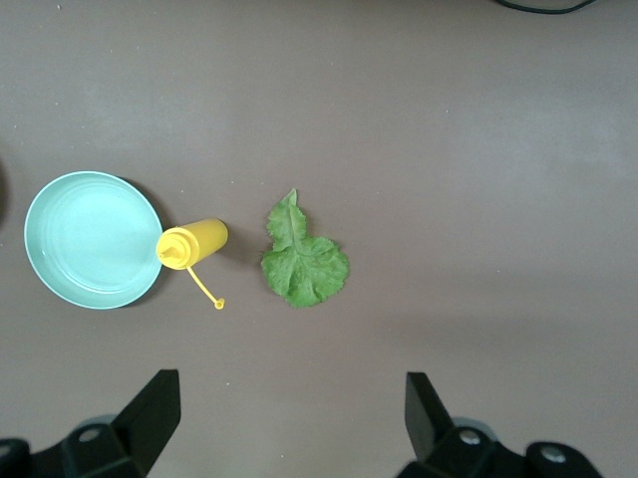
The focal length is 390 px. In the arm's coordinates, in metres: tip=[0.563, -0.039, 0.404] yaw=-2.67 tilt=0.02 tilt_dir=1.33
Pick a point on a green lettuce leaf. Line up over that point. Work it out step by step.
Green lettuce leaf: pixel (306, 269)
Going straight down, the gripper lands at: (314, 246)
Offset right in the picture ≈ -0.013 m
Offset up in the picture ≈ -0.034 m
Picture right, in the arm's axes = (cos(yaw), sin(yaw)) = (cos(-2.67), sin(-2.67)) = (-0.891, -0.454)
Picture up, in the arm's axes = (-sin(yaw), cos(yaw)) = (0.454, -0.891)
Move = offset right · picture right + offset up · picture up = -0.013 · (-0.891, -0.454) + (-0.034) · (0.454, -0.891) = (-0.004, 0.036) m
Goal = tip + move = (0.563, -0.039) + (-0.004, 0.036) = (0.559, -0.003) m
Length of the move = √((-0.004)² + 0.036²) = 0.036 m
Lined up to begin with (within 0.02 m)? 0.036 ≥ 0.02, so no
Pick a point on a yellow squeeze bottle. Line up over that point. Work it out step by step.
Yellow squeeze bottle: pixel (184, 244)
Going straight down, the gripper lands at: (314, 246)
Offset right in the picture ≈ -0.137 m
Offset up in the picture ≈ 0.025 m
Picture right, in the arm's axes = (cos(yaw), sin(yaw)) = (cos(-2.67), sin(-2.67)) = (-0.891, -0.454)
Picture up, in the arm's axes = (-sin(yaw), cos(yaw)) = (0.454, -0.891)
Move = offset right · picture right + offset up · picture up = -0.137 · (-0.891, -0.454) + 0.025 · (0.454, -0.891) = (0.133, 0.040) m
Goal = tip + move = (0.563, -0.039) + (0.133, 0.040) = (0.696, 0.001) m
Length of the move = √(0.133² + 0.040²) = 0.139 m
Lined up to begin with (within 0.02 m)? 0.139 ≥ 0.02, so no
